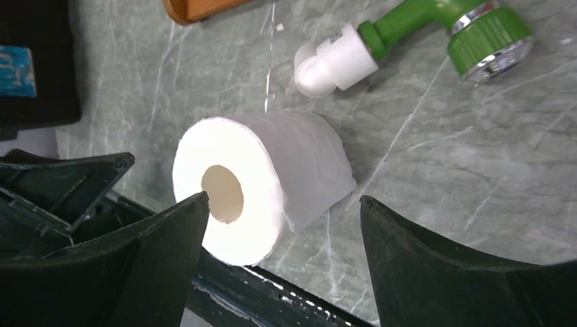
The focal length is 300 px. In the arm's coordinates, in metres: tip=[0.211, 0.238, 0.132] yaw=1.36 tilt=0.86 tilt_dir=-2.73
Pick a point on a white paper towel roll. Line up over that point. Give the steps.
White paper towel roll: at (265, 160)
Spot straight below the gripper: (368, 159)
Gap right in the image ≈ -0.025 m
Gap up in the image ≈ 0.014 m
Image right, in the arm's axes = (cos(yaw), sin(yaw)) = (cos(1.36), sin(1.36)) = (0.209, 0.978)
Image up, in the arm's axes = (-sin(yaw), cos(yaw)) = (-0.978, 0.209)
Move = gap right × image right + gap up × image up = -0.025 × (0.209, 0.978) + 0.014 × (-0.978, 0.209) = (-0.019, -0.022) m
Target = tip + move = (0.211, 0.238) + (-0.019, -0.022) = (0.192, 0.216) m
Distance to move = √((-0.019)² + (-0.022)²) = 0.029 m
Lined up already (within 0.02 m)? 0.029 ≥ 0.02, so no
